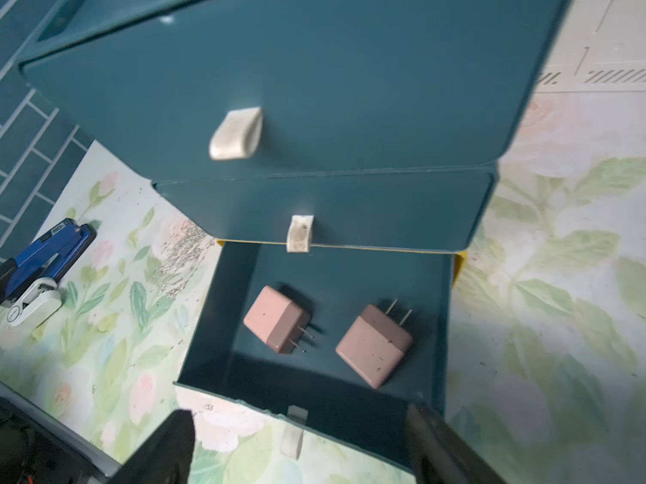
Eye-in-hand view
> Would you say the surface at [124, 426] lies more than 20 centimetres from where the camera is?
yes
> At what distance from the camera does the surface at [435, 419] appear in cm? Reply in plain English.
Looks like 8.6 centimetres.
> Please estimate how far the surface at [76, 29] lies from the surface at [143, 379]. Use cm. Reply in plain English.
Around 30.0 centimetres.
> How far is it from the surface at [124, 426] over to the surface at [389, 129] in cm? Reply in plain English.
About 34.9 centimetres apart.
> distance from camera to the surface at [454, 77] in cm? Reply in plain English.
Roughly 9.1 centimetres from the viewpoint.
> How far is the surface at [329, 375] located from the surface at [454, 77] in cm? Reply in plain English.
21.8 centimetres
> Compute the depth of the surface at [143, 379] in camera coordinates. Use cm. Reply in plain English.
28.4 centimetres.
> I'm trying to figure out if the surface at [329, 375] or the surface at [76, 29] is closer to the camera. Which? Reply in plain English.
Pretty sure it's the surface at [76, 29].
